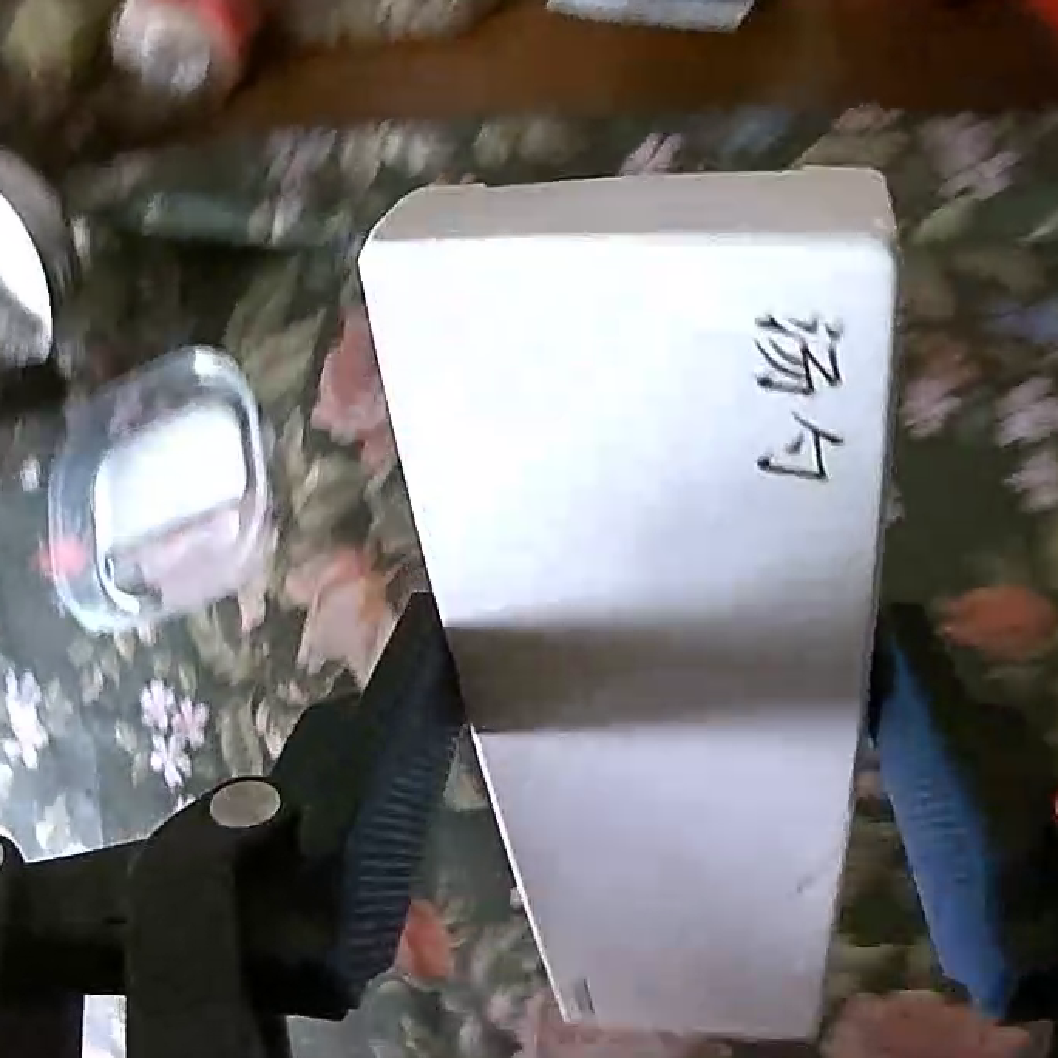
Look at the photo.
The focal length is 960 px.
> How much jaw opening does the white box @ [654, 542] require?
Approx. 4.9 centimetres
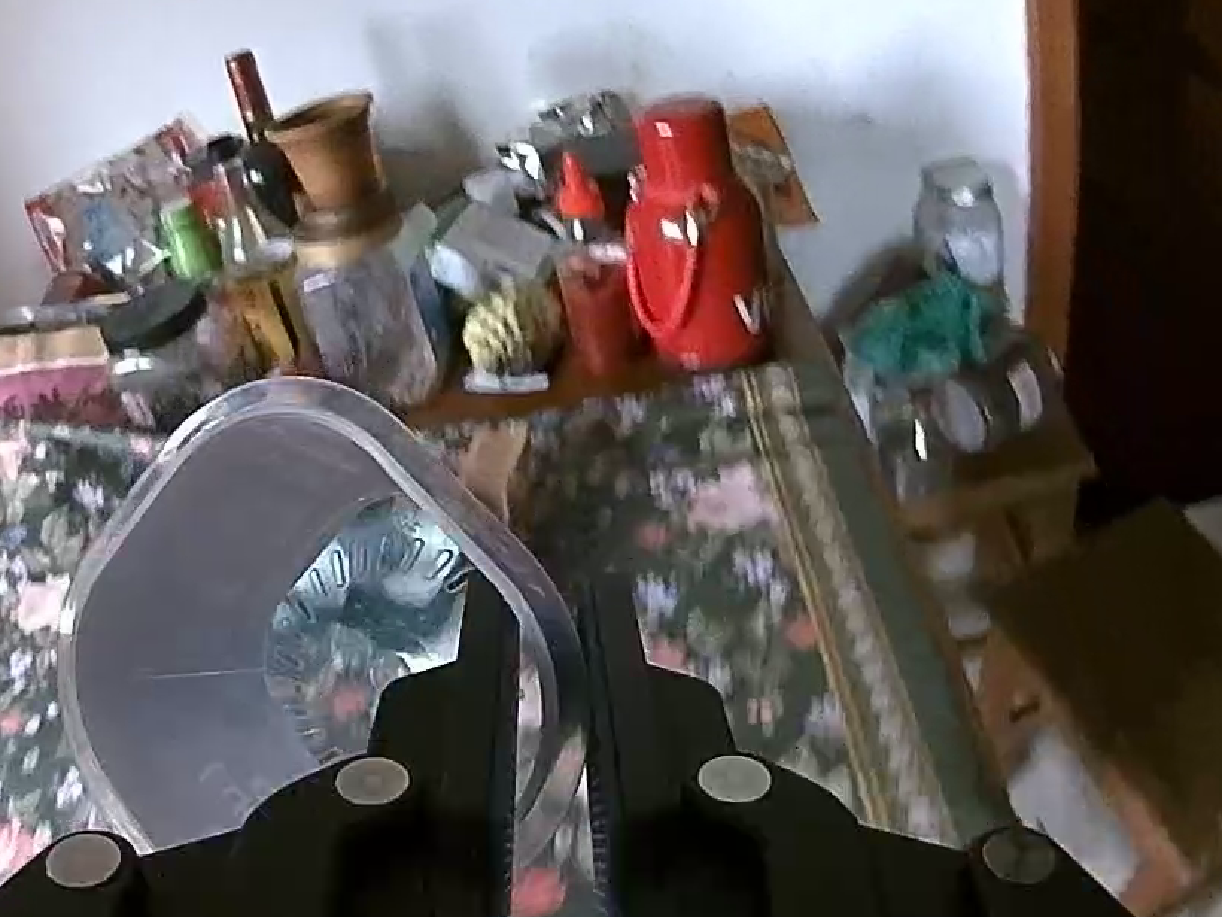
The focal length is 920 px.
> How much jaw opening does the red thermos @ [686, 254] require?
Approx. 9.9 centimetres
